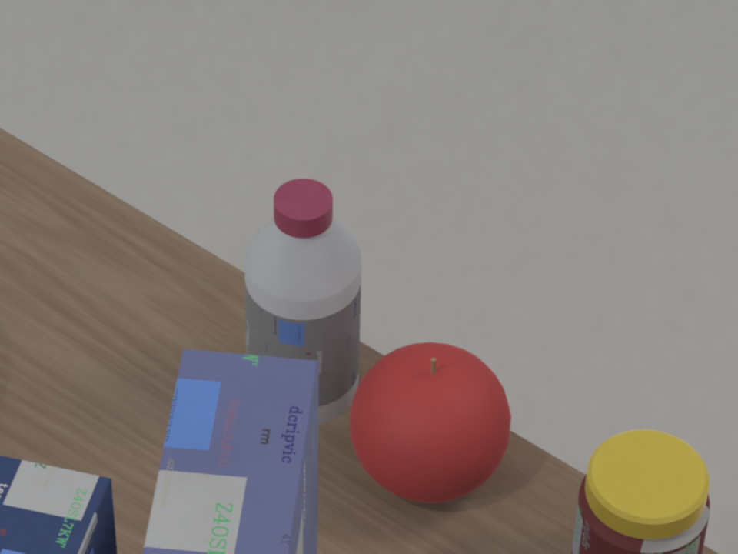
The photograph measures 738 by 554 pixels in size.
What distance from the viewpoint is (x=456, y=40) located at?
111.91 inches

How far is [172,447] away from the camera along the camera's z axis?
1033mm

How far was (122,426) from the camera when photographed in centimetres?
139.4

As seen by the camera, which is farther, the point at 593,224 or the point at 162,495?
the point at 593,224

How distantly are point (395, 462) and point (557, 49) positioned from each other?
156.8 cm

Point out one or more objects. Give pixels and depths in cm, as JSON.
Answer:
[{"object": "bottle", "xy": [307, 292], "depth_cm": 132.4}]

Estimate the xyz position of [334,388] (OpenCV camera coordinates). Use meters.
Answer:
(-0.019, 0.059, 1.381)

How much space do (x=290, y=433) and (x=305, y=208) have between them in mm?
288

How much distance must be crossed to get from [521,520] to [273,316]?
168mm

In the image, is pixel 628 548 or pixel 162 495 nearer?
pixel 162 495

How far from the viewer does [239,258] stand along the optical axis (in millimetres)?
2608

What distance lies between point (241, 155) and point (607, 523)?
1561 millimetres

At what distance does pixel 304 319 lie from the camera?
133.5 cm

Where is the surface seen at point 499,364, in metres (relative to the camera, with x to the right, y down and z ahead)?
(0.126, 0.084, 2.517)

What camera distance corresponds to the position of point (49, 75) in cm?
279.0

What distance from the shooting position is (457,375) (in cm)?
132.2

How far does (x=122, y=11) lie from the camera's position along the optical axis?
2.864 metres

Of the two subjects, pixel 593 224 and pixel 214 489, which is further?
pixel 593 224
